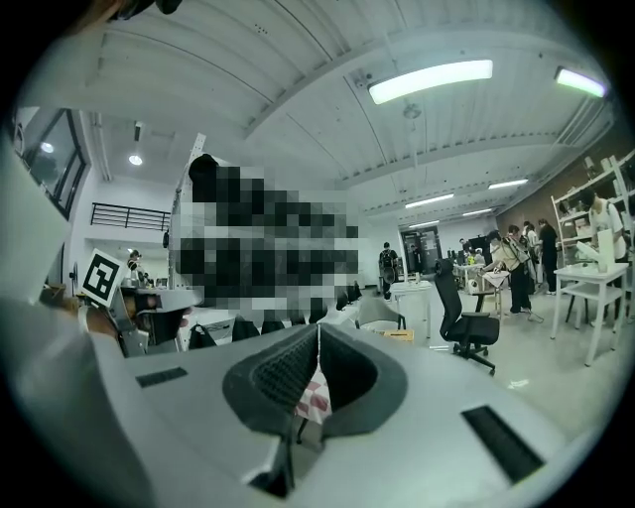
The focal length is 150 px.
The 3D distance between the point at [306, 163] and the point at [286, 119] comes to 0.9m.
The estimated depth of the point at [292, 170] from the camera is 2.3m.
In this image, the depth of the point at [437, 332] is roughly 1.8m.
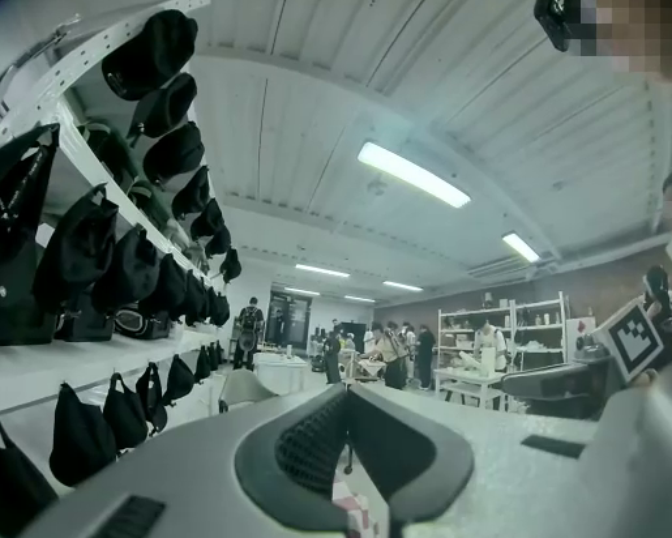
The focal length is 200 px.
The 3D distance between the point at [262, 176] and the point at [389, 214] comes to 1.8m.
The estimated depth of the point at [231, 333] from the camera is 4.5m.
In this image, the depth of the point at [262, 176] is roughly 2.3m.
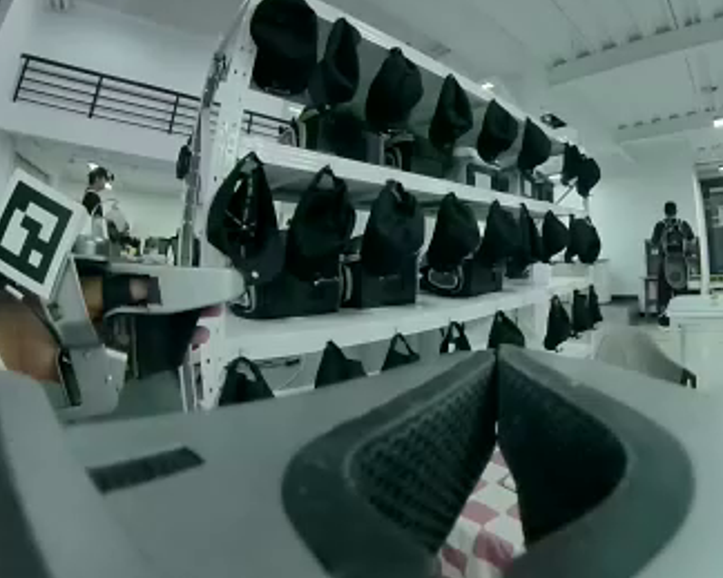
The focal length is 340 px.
The 3D distance between the point at [657, 130] and the point at [246, 159] comes to 4.5m.
The estimated depth of the point at [657, 130] from the camera is 2.7m.
In this image, the depth of the point at [246, 159] is roughly 0.7m.
